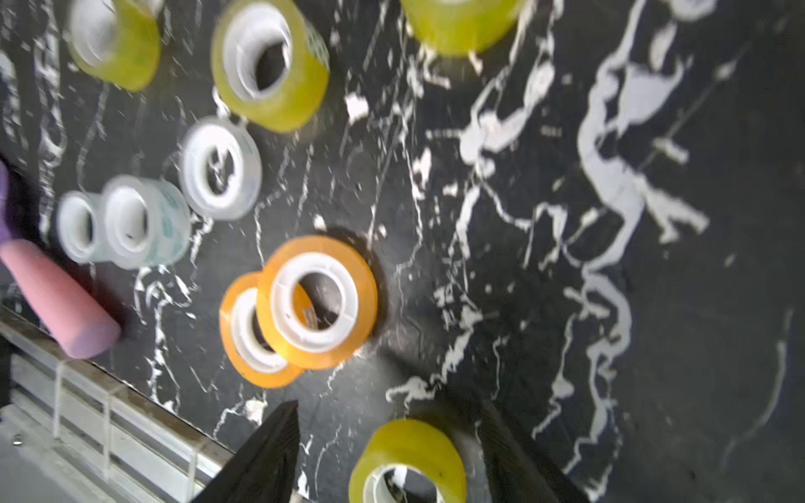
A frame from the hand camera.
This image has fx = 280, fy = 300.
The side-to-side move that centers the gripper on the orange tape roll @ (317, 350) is 3.3cm left.
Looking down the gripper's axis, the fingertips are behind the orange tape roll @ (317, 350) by 3.0cm.
